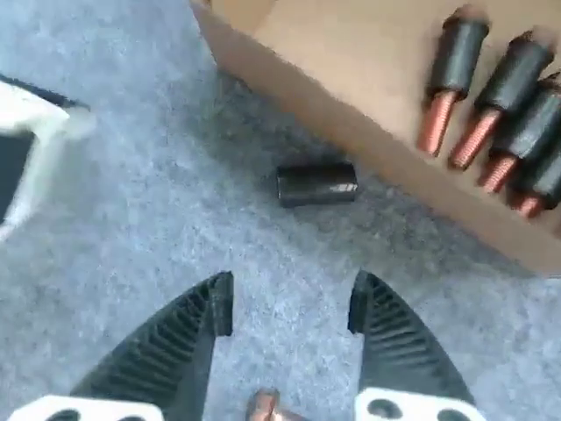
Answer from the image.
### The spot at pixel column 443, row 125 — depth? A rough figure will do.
18 cm

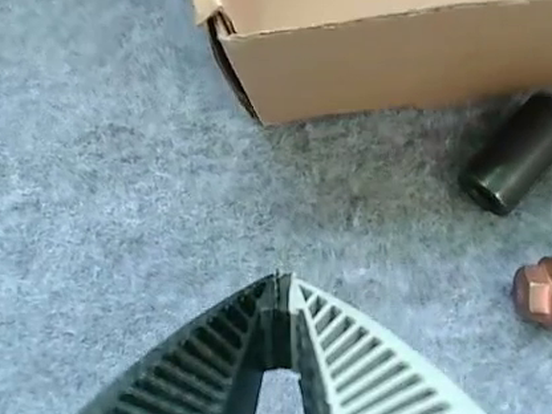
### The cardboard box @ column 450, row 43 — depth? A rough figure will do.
14 cm

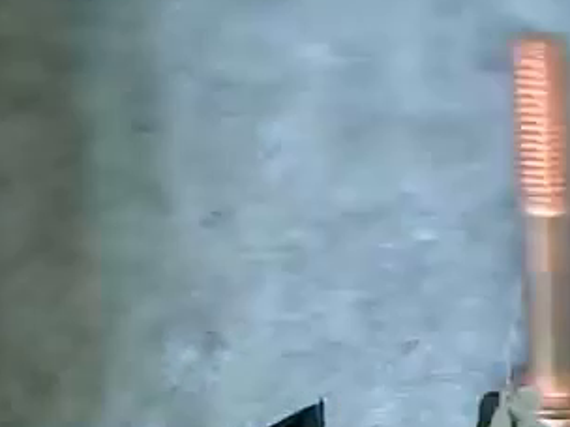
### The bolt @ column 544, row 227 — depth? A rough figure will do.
15 cm

